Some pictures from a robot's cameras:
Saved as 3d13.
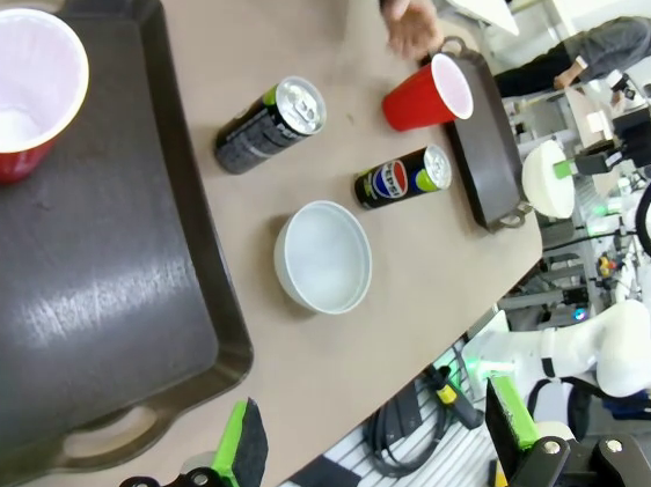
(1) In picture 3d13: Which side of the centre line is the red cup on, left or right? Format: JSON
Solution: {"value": "right"}
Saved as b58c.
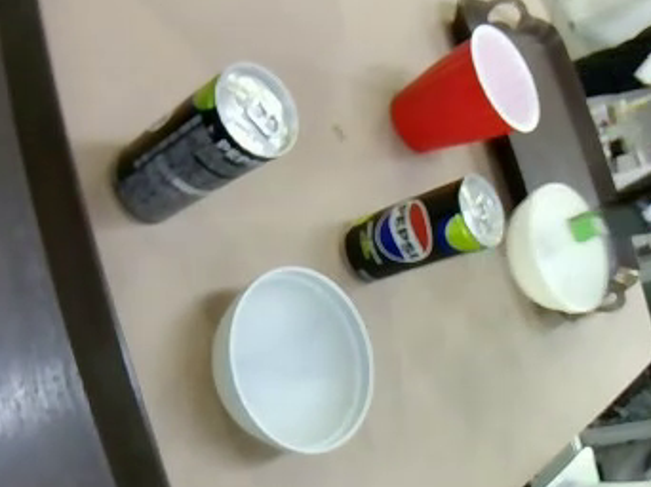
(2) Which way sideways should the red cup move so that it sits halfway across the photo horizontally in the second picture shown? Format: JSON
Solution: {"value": "left"}
